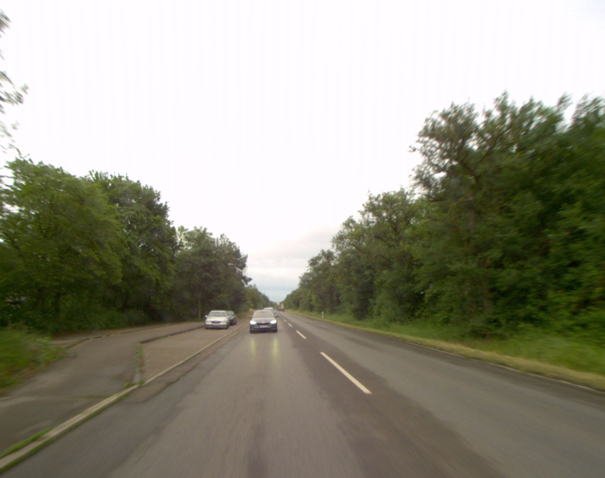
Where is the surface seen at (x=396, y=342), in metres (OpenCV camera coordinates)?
(4.36, 4.94, 17.20)

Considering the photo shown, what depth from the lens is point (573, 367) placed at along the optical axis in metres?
10.0

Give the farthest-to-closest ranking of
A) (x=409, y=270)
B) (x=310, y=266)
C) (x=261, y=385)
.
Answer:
1. (x=310, y=266)
2. (x=409, y=270)
3. (x=261, y=385)

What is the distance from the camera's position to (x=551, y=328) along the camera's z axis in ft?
41.9

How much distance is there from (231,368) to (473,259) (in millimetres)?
11517

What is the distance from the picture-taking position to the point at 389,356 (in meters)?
12.5

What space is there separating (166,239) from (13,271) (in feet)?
66.4

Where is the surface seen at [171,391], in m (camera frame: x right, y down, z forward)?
(-2.84, 3.22, 7.21)

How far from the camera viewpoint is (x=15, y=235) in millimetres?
19889

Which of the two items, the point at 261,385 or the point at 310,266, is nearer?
the point at 261,385

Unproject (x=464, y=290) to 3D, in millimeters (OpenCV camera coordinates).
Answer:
(6964, 2340, 16470)

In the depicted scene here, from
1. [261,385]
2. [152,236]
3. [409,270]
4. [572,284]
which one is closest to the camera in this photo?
[261,385]

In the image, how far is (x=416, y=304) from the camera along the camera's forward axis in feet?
87.5

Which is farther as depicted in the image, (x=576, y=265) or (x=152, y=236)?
(x=152, y=236)

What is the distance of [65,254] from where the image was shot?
23030 millimetres

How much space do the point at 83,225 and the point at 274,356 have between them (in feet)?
68.1

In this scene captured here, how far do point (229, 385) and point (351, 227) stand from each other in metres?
30.3

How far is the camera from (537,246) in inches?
611

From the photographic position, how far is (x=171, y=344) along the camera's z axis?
51.0ft

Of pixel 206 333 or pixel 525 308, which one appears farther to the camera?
pixel 206 333

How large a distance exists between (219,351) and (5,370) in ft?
27.0

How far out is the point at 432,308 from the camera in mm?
23705

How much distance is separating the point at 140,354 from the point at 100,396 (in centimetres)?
561
